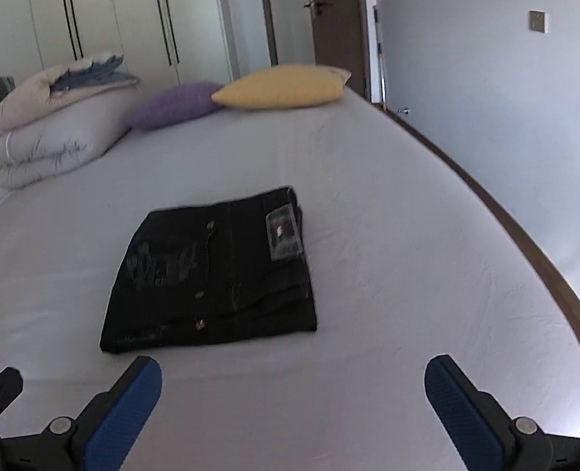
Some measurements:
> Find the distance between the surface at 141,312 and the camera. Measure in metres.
0.34
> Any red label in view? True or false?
False.
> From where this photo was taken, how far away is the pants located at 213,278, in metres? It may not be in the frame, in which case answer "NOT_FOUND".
0.38
